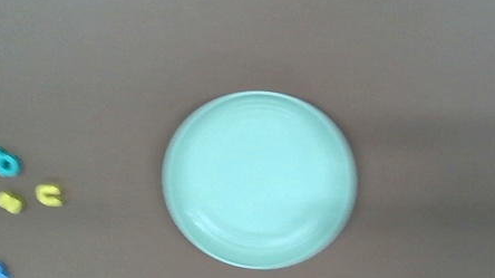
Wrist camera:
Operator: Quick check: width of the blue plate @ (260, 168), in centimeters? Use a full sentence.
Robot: From the image, the width of the blue plate @ (260, 168) is estimated at 20.3 centimeters.
